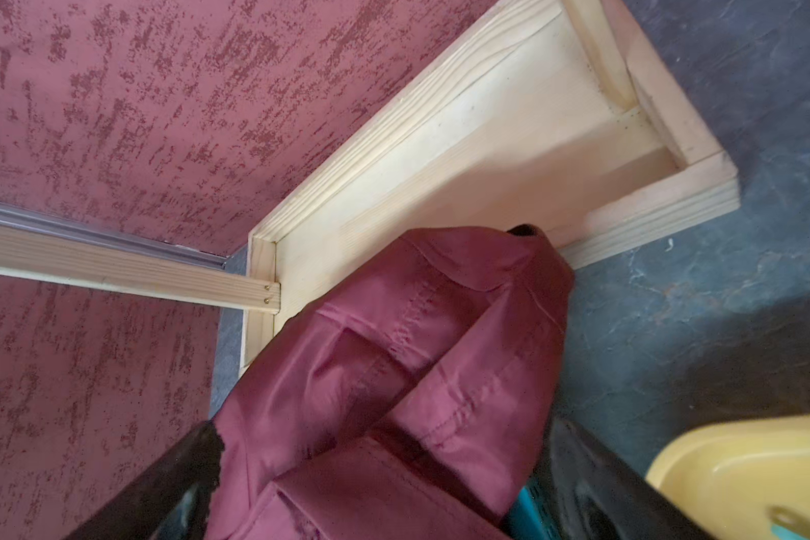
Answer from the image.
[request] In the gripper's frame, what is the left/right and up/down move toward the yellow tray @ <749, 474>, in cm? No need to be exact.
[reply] 19 cm right, 9 cm down
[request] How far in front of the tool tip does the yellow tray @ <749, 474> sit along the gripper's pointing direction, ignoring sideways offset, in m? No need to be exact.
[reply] about 0.05 m
